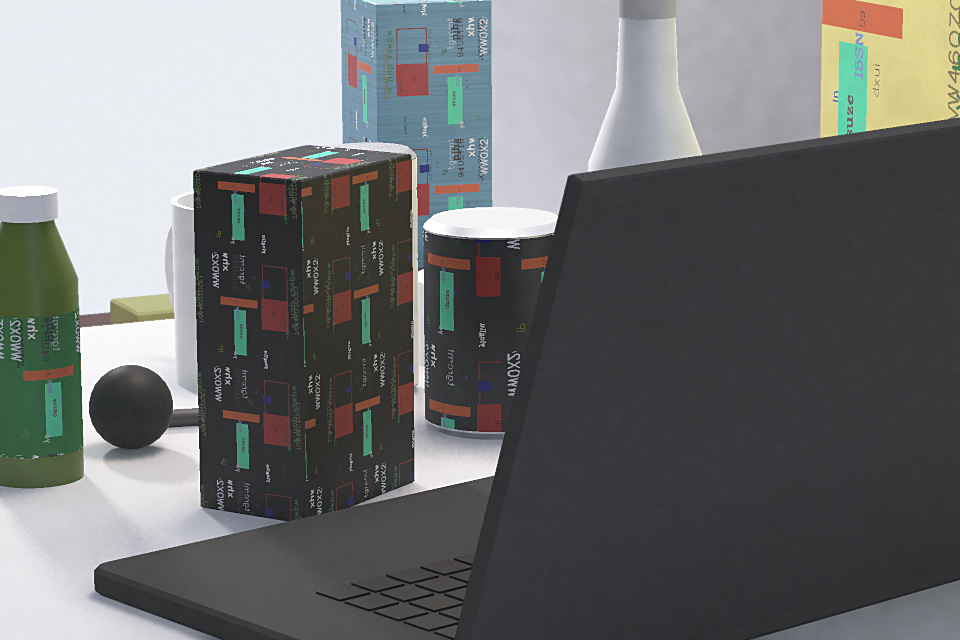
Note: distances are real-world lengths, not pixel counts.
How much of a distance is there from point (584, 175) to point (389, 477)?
17.99 inches

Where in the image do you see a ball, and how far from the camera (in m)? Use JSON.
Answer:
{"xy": [131, 407], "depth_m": 1.636}

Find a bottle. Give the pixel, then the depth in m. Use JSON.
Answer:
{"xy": [38, 345], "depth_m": 1.569}

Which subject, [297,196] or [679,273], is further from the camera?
[297,196]

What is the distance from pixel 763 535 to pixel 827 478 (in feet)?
0.119

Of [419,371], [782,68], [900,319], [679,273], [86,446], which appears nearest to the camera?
[679,273]

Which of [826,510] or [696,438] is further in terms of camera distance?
[826,510]

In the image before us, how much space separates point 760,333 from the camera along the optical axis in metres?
1.240

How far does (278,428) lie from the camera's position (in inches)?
59.52

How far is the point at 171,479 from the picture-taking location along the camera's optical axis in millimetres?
1598

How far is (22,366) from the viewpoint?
5.151ft

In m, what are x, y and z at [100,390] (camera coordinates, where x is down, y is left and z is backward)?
(0.036, 0.191, -1.643)

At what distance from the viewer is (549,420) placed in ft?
3.878

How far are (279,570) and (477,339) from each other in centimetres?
29.5

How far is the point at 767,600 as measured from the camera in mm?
1329

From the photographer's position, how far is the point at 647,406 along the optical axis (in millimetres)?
1216

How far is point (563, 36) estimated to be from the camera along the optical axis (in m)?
7.127

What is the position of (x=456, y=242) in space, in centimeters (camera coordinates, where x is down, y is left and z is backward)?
(-3.9, 1.2, -165.6)

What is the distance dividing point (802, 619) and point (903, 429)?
90 millimetres
